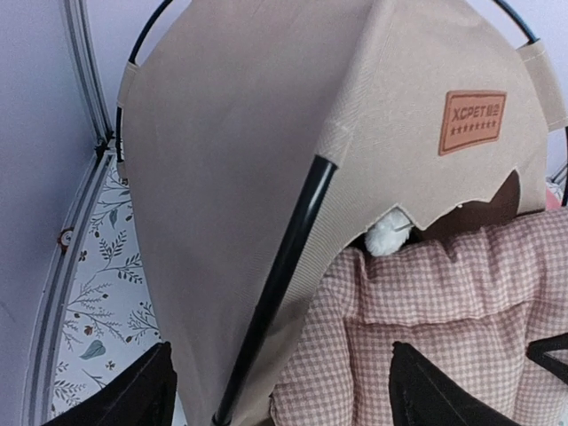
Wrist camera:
depth to the tan fabric @ (x=470, y=299) = 207 mm
L/R of the tan fabric @ (x=470, y=299) w.r.t. gripper = right
